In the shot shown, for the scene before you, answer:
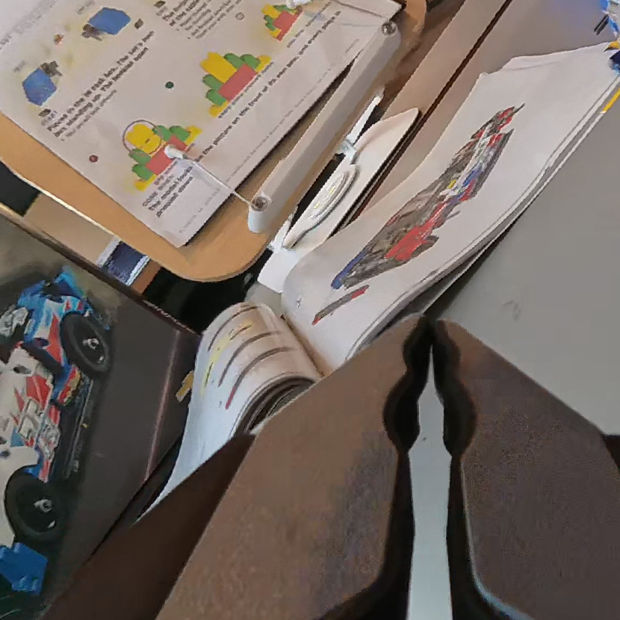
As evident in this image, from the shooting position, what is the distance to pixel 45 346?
0.55m

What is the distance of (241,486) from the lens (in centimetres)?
8.7

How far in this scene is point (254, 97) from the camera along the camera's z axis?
54.3cm

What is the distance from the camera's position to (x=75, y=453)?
566 millimetres

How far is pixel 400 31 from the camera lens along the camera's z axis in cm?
55.3

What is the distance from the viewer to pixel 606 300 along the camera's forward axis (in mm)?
206

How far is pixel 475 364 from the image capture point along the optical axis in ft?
0.35

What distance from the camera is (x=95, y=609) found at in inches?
2.85

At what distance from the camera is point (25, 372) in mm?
549
